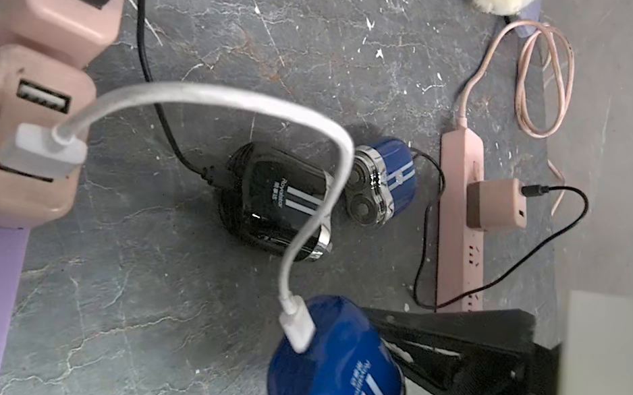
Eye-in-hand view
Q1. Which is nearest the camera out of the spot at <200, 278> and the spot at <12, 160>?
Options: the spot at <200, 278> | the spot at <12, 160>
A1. the spot at <12, 160>

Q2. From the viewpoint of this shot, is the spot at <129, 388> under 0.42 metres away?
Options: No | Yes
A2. Yes

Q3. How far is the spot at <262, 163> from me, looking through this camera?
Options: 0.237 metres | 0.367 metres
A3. 0.237 metres

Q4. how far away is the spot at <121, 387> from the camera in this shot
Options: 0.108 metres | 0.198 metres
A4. 0.198 metres

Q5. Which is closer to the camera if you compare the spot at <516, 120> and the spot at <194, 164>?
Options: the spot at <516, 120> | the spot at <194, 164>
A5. the spot at <194, 164>

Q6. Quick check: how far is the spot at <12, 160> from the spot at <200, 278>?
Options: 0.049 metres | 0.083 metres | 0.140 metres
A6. 0.140 metres

